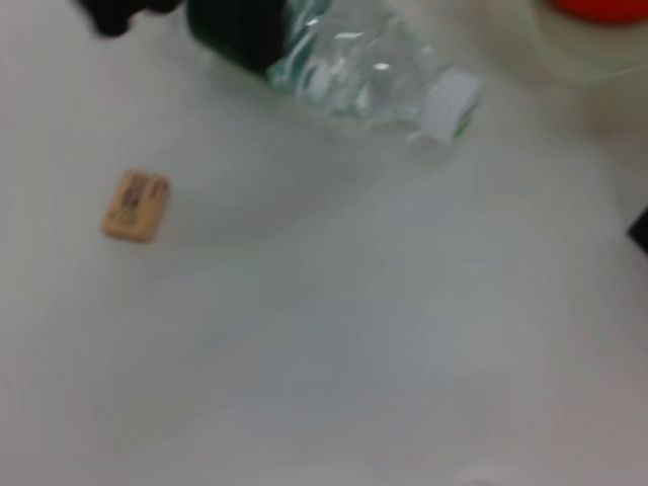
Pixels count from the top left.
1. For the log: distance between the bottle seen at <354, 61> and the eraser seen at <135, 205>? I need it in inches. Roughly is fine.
Approximately 5 inches.
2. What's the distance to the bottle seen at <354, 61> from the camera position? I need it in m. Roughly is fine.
0.29 meters from the camera.
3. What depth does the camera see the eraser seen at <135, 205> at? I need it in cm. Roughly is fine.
Depth: 29 centimeters.
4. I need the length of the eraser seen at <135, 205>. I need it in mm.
It measures roughly 35 millimeters.
